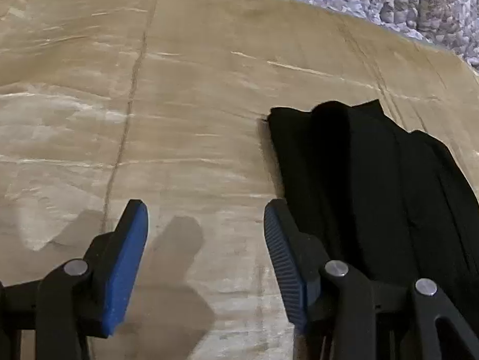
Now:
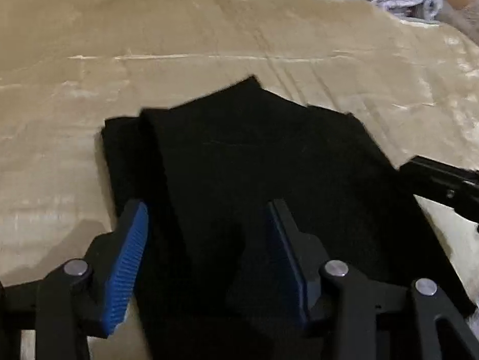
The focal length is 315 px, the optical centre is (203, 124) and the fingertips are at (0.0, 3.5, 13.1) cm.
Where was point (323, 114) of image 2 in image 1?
[424, 141]
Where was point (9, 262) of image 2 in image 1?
[190, 207]
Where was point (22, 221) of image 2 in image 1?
[206, 176]
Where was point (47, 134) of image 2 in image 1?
[223, 110]
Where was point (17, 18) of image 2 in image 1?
[180, 7]
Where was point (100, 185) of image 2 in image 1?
[270, 160]
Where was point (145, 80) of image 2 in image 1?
[294, 86]
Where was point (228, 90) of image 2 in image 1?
[359, 108]
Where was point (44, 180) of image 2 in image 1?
[223, 146]
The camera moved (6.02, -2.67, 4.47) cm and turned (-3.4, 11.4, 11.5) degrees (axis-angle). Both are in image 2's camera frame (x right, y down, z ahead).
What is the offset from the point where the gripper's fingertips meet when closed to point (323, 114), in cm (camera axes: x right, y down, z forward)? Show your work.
Match in image 1: (424, 141)
Lens distortion: too large to triangulate
Depth by eye ~ 23.9 cm
Right of the camera ~ 9.6 cm
Down from the camera ~ -0.8 cm
From the fingertips = (right, down, depth) - fingertips = (9.6, -0.8, 23.9) - (0.0, 3.5, 13.1) = (9.6, -4.3, 10.8) cm
Is that point where the fingertips would close? no
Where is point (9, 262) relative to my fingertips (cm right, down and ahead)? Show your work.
Match in image 1: (190, 207)
Lens distortion: too large to triangulate
Depth by eye ~ 11.8 cm
Right of the camera ~ -9.2 cm
Down from the camera ~ 6.6 cm
From the fingertips = (right, down, depth) - fingertips = (-9.2, 6.6, 11.8) - (0.0, 3.5, 13.1) = (-9.2, 3.1, -1.3) cm
Is that point where the fingertips would close? no
